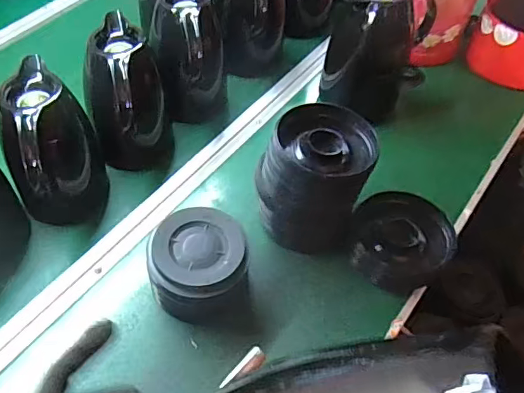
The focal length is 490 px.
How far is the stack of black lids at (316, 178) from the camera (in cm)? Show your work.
Edge pixels: (344, 107), (280, 246)
True size ≈ 19.7 cm
Apparent size = √((344 − 280)² + (246 − 107)²) = 153 px
Distance = focal length × true size ÷ apparent size = 490 × 19.7 ÷ 153 = 63.1 cm
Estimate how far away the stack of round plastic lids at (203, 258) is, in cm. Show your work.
Edge pixels: (196, 207), (196, 323)
True size ≈ 14.4 cm
Apparent size = 323 − 207 = 116 px
Distance = focal length × true size ÷ apparent size = 490 × 14.4 ÷ 116 = 60.8 cm
